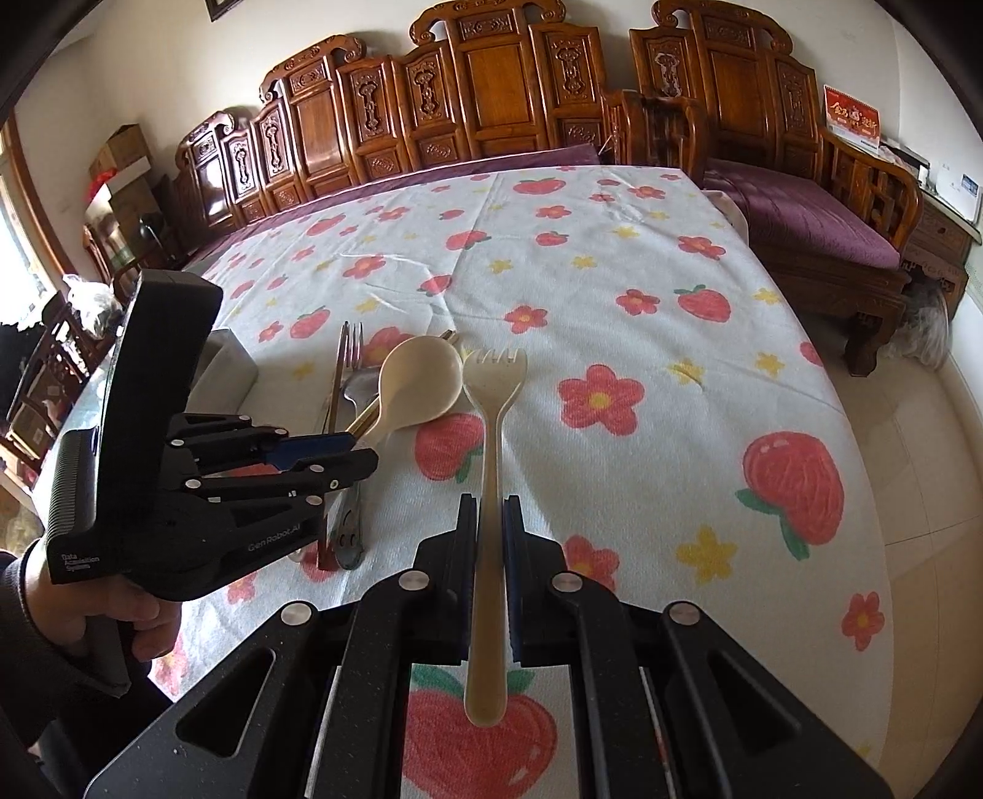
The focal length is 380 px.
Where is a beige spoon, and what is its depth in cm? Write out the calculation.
Location: (421, 378)
Opposite edges: (379, 385), (451, 407)
Span in pixels = sqrt((451 - 379)^2 + (407 - 385)^2) = 75 px
Real span: about 5.0 cm
Depth = focal length * real span / span in pixels = 380 * 5.0 / 75 = 25.3 cm
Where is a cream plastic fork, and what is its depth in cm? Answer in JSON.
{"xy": [483, 705], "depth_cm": 7.2}
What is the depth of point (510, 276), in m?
0.337
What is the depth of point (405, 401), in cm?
24.1
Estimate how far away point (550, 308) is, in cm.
29.6
